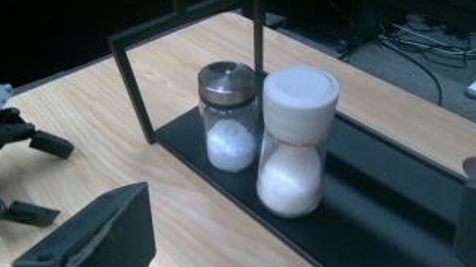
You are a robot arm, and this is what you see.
Quick one: depth of the metal lid? I need it in cm. Answer: approximately 28.7 cm
Do you know how wide the metal lid is? I need it in cm. Answer: approximately 5.0 cm
Distance between the metal lid at (x=227, y=84) and the taller white-capped shaker at (x=296, y=140) please
I need it in cm. Answer: approximately 9.0 cm
